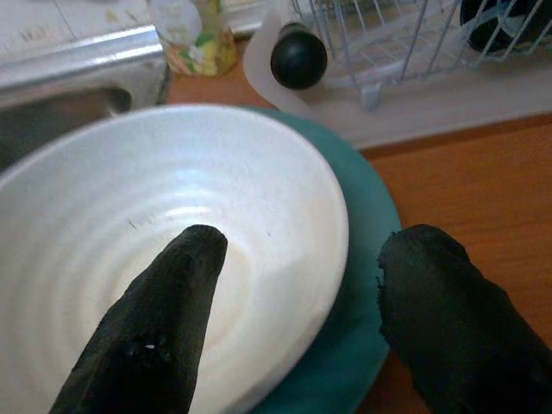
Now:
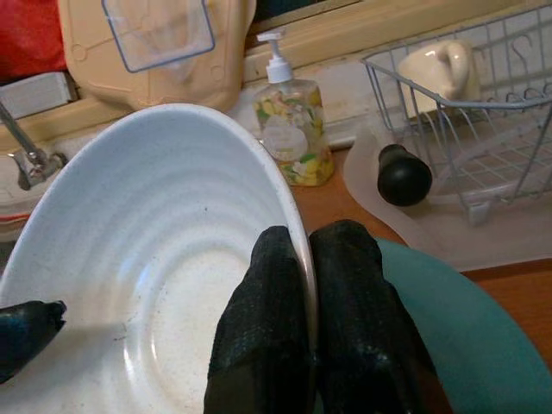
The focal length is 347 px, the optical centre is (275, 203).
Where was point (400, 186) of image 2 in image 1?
[293, 64]
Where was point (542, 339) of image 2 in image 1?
[404, 207]
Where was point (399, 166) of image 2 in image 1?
[293, 42]
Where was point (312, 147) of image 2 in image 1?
[208, 26]
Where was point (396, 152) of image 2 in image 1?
[293, 29]
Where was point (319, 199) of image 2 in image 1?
[218, 89]
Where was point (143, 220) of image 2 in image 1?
out of view
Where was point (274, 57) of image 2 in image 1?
out of view
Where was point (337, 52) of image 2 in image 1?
out of view
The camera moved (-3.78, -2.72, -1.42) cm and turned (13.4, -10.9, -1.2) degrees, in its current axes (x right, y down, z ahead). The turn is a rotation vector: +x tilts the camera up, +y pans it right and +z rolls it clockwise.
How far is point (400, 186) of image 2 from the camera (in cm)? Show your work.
Match in image 1: (293, 64)
Lens distortion: small
With the camera's turn undone = (293, 64) rotated by (-13.4, 10.9, 1.2) degrees = (360, 150)
Parallax in x = 360 − 400 = -40 px
Pixels from centre = 360 − 275 = 85 px
Depth = (focal length × move right − pixels from centre × move ahead) ÷ parallax = (347 × (-3.78) − 85 × (-1.42)) ÷ (-40) = (-1311.66 − (-120.7)) ÷ (-40) = -1190.96 ÷ (-40) = 29.8 cm
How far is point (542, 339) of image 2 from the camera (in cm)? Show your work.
Match in image 1: (404, 207)
Lens distortion: small
With the camera's turn undone = (404, 207) rotated by (-13.4, 10.9, 1.2) degrees = (491, 299)
Parallax in x = 491 − 542 = -51 px
Pixels from centre = 491 − 275 = 216 px
Depth = (focal length × move right − pixels from centre × move ahead) ÷ parallax = (347 × (-3.78) − 216 × (-1.42)) ÷ (-51) = (-1311.66 − (-306.72)) ÷ (-51) = -1004.94 ÷ (-51) = 19.7 cm
